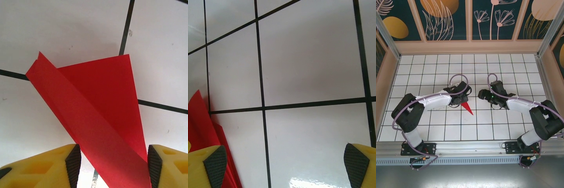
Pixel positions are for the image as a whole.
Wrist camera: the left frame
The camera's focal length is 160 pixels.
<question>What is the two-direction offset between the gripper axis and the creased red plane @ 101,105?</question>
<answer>10 mm to the left and 9 mm up</answer>
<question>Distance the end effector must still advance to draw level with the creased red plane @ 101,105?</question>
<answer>Approximately 39 mm</answer>
